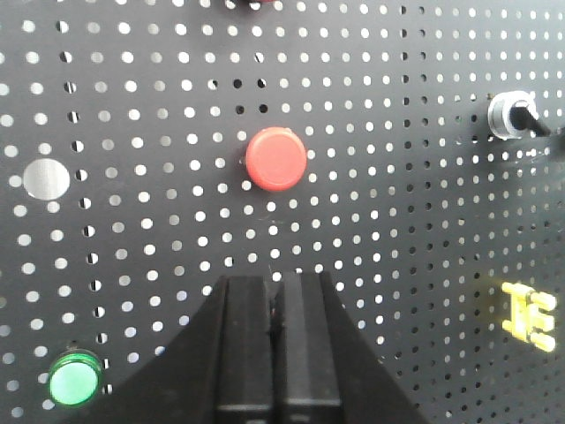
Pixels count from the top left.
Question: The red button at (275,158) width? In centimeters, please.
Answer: The true width of the red button at (275,158) is 3.8 cm.

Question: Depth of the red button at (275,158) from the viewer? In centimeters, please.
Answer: Looking through the camera, the red button at (275,158) is about 26.1 cm away.

